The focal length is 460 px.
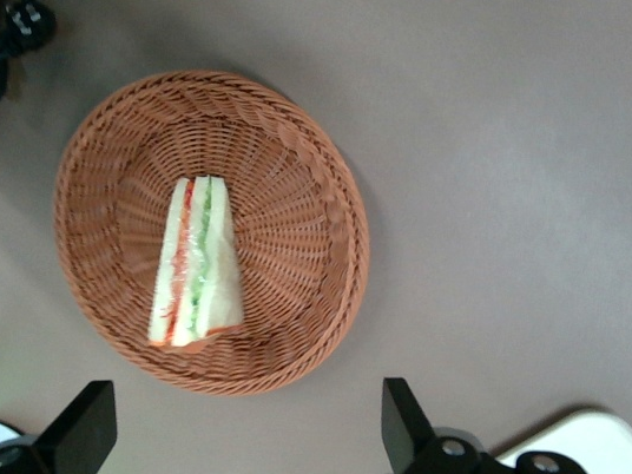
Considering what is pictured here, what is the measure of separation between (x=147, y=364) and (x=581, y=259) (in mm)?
408

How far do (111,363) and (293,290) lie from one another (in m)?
0.248

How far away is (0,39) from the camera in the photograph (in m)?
0.418

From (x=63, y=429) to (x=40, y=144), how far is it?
432mm

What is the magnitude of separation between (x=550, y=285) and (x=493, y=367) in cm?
9.4

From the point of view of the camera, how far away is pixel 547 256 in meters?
0.400

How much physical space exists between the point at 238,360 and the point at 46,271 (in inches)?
9.62

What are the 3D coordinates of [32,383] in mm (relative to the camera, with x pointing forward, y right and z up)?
(549, -347, -179)

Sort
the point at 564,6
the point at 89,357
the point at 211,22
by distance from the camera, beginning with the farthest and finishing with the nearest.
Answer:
1. the point at 89,357
2. the point at 211,22
3. the point at 564,6

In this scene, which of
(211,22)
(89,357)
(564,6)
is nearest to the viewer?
(564,6)

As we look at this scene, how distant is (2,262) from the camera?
0.507 meters

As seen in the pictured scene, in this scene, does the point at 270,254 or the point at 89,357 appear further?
the point at 89,357

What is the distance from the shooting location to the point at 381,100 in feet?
1.276

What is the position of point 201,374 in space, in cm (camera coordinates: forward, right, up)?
(44.0, -11.2, -13.3)

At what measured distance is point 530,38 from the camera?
1.172ft

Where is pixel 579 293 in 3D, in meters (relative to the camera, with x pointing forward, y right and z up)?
(0.403, 0.231, -0.049)

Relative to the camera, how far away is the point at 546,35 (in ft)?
1.164

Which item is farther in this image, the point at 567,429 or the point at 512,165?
the point at 567,429

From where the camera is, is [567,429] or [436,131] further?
[567,429]

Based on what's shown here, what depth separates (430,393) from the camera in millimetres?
456

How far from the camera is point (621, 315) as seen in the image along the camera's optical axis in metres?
0.402

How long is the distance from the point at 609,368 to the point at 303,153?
13.22 inches

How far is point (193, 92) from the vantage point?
0.370 meters
